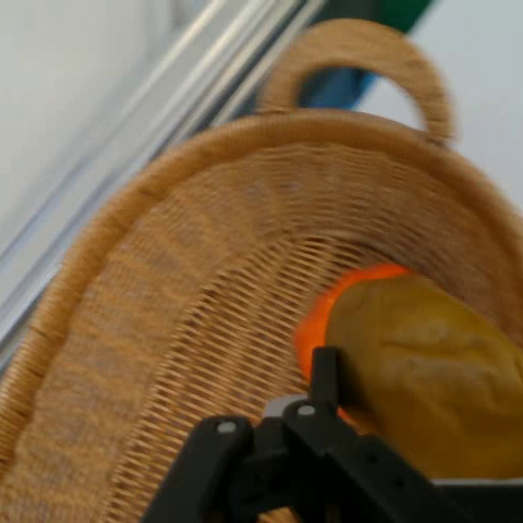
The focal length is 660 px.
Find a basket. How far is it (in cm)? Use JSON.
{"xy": [168, 315], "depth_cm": 40.4}
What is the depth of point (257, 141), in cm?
37.1
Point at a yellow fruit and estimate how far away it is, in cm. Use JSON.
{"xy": [435, 380], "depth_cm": 16.1}
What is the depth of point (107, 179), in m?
0.50
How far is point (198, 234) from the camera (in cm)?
40.2
